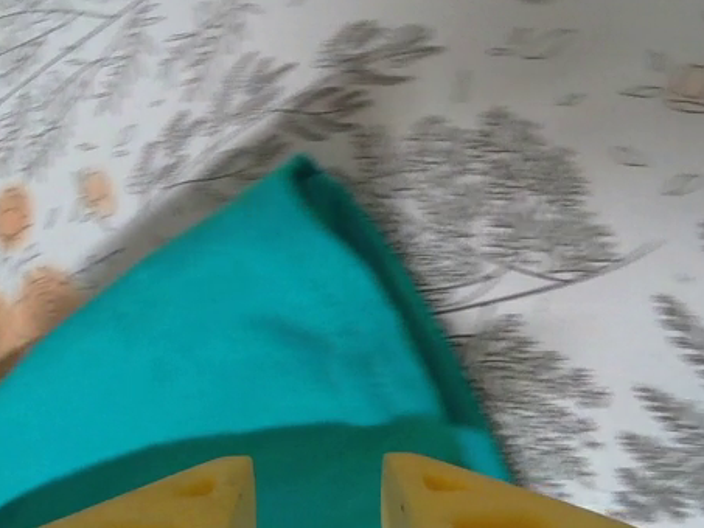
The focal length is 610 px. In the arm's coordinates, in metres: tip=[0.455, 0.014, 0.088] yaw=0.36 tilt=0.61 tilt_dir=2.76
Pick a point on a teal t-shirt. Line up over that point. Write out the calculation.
Teal t-shirt: at (272, 337)
Spot straight below the gripper: (430, 388)
Offset right in the image ≈ -0.040 m
Offset up in the image ≈ 0.011 m
Image right, in the arm's axes = (cos(yaw), sin(yaw)) = (cos(0.36), sin(0.36)) = (0.936, 0.352)
Image up, in the arm's axes = (-sin(yaw), cos(yaw)) = (-0.352, 0.936)
Move = offset right × image right + offset up × image up = -0.040 × (0.936, 0.352) + 0.011 × (-0.352, 0.936) = (-0.041, -0.004) m
Target = tip + move = (0.455, 0.014) + (-0.041, -0.004) = (0.414, 0.010) m
Length of the move = √((-0.041)² + (-0.004)²) = 0.041 m
Lined up to begin with (within 0.02 m)? 0.041 ≥ 0.02, so no
